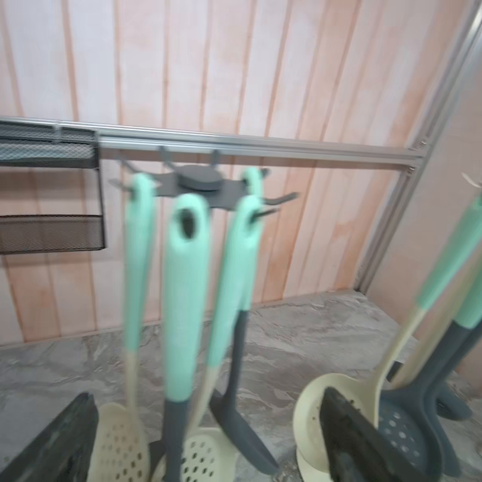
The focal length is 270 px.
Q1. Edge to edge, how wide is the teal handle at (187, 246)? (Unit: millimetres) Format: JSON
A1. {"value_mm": 21}

